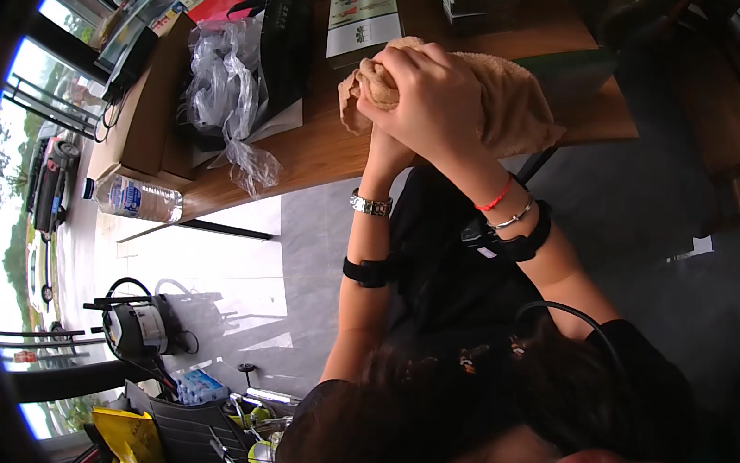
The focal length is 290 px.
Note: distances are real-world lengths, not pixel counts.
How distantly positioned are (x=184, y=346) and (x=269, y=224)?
1.03 metres

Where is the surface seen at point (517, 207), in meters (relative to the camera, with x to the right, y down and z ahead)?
(0.149, -0.025, 0.262)

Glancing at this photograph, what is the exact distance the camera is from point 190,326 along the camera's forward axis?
145.3cm

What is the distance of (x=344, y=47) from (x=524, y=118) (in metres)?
0.25

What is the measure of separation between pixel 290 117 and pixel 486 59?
29.2 cm

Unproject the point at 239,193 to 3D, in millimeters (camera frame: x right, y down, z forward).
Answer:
(-220, -62, 437)

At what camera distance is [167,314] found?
143.8cm

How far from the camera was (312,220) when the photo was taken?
4.297 ft

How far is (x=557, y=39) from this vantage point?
0.32 m

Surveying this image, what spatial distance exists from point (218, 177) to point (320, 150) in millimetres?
197

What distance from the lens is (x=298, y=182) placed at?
0.41 m

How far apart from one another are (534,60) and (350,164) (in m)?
0.27

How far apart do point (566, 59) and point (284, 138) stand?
1.337ft

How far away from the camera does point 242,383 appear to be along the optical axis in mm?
1251

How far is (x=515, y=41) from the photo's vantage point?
1.102 ft

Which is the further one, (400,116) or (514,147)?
(514,147)

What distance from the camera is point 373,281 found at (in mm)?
358

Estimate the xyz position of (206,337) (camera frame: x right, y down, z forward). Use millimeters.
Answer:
(-965, 599, 1366)

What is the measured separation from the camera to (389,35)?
11.84 inches
